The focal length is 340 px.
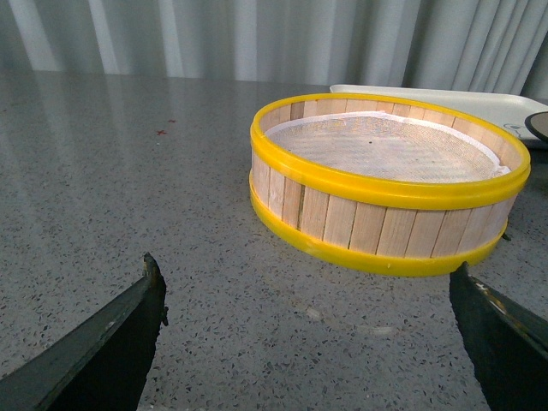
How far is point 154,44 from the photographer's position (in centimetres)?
70.7

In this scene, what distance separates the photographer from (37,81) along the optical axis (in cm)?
66.0

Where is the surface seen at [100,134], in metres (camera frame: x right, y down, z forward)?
(-0.215, -0.094, 0.422)

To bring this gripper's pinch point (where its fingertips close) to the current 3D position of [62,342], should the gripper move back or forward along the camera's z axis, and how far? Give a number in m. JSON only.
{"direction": "back", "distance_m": 0.032}

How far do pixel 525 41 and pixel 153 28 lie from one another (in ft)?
2.401

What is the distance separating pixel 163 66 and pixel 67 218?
1.857ft

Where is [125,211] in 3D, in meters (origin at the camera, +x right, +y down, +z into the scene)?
(-0.120, 0.000, 0.276)

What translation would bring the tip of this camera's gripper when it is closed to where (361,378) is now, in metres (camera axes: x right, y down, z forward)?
(0.033, 0.058, 0.059)

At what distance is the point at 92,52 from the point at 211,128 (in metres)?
0.460

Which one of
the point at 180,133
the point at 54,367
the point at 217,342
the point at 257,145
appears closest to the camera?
the point at 54,367

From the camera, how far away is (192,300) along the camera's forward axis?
198mm

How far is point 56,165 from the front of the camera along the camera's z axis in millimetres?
342

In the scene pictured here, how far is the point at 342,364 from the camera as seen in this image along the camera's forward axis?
167 millimetres

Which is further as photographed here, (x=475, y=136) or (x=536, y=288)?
(x=475, y=136)

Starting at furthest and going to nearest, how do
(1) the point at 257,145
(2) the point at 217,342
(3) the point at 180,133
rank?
(3) the point at 180,133 → (1) the point at 257,145 → (2) the point at 217,342

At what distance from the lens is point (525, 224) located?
0.285 meters

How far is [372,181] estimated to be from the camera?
19.6 centimetres

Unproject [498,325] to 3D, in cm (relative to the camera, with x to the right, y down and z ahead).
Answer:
(5.3, 2.7, 8.0)

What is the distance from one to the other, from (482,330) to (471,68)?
2.531 ft

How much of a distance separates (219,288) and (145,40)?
68.3cm

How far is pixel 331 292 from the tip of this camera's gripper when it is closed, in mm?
114

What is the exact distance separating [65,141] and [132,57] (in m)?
0.405

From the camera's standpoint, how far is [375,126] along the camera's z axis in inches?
14.97

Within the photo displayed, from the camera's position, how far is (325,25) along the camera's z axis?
667mm

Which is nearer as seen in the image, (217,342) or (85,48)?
(217,342)

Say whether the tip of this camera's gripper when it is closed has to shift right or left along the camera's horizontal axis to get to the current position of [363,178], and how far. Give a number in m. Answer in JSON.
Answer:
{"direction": "right", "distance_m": 0.043}
